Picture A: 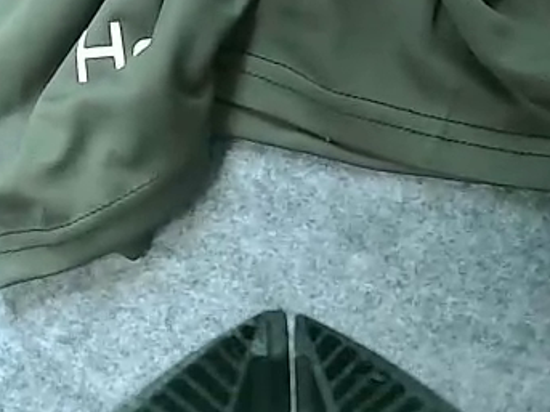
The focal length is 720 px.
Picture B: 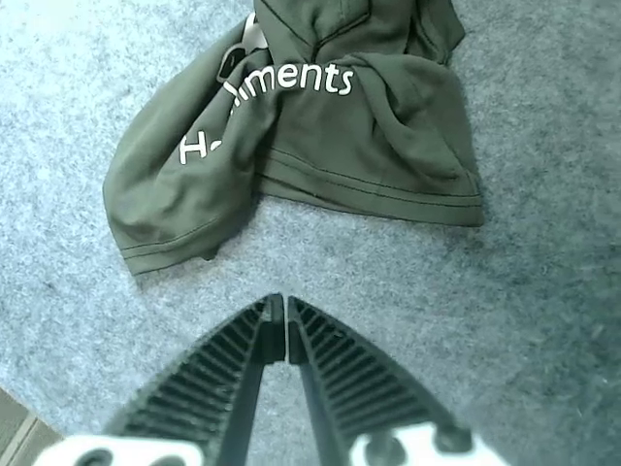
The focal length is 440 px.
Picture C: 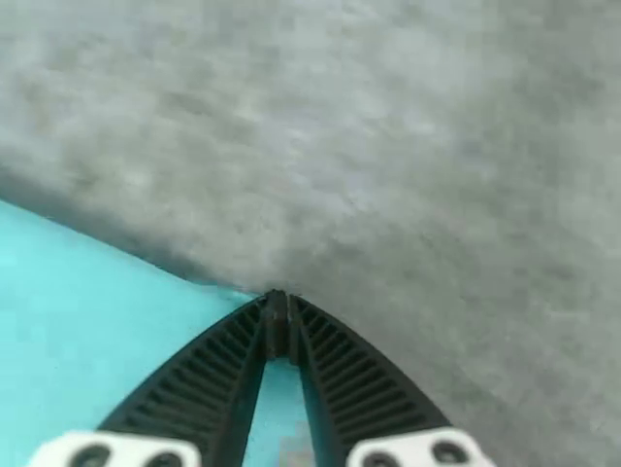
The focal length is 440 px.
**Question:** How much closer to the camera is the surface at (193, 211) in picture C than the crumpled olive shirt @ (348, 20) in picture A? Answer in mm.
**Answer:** 106 mm

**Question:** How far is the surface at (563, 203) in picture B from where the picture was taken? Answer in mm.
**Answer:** 260 mm

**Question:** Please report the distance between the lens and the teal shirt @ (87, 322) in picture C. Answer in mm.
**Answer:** 117 mm

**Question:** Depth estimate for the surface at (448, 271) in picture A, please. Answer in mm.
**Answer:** 243 mm

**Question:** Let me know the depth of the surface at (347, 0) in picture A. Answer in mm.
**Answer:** 224 mm

